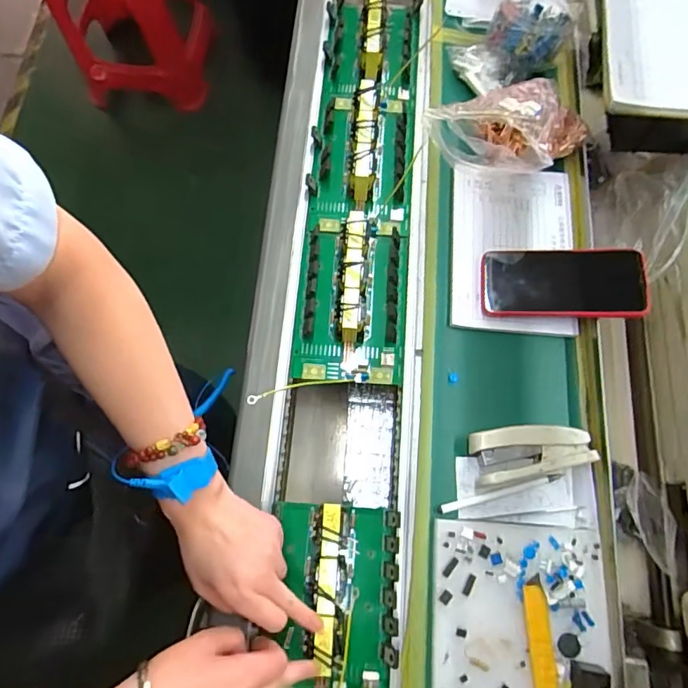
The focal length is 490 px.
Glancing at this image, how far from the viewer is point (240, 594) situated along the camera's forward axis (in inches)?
14.43

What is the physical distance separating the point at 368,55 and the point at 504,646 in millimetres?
668

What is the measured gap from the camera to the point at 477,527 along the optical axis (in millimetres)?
467

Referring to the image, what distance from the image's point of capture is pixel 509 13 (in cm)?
60.1

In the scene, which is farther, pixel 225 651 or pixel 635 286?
pixel 635 286

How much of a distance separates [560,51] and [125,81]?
4.564ft

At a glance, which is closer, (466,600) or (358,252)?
(466,600)

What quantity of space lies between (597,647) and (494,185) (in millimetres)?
480

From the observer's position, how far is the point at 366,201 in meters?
0.592

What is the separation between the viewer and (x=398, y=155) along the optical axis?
59.5 centimetres

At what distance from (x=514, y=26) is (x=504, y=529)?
1.915 feet

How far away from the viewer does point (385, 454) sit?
60.2 centimetres

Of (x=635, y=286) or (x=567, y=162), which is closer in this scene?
(x=635, y=286)

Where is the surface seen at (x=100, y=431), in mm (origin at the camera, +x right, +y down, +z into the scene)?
(-211, 76, 421)

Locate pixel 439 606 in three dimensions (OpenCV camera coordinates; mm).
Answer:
(88, 242, 448)

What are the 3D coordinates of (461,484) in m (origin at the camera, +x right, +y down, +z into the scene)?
(0.118, 0.140, 0.485)

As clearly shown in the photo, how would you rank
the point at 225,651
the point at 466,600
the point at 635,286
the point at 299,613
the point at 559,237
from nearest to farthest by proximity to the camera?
1. the point at 225,651
2. the point at 299,613
3. the point at 466,600
4. the point at 635,286
5. the point at 559,237

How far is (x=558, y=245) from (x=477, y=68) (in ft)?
0.826

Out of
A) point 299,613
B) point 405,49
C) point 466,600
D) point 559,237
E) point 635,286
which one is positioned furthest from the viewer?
point 405,49

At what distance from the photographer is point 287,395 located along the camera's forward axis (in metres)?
0.529

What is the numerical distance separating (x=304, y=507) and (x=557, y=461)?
25.1 cm

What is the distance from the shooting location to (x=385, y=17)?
61.6 centimetres

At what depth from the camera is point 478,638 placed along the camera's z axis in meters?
0.437
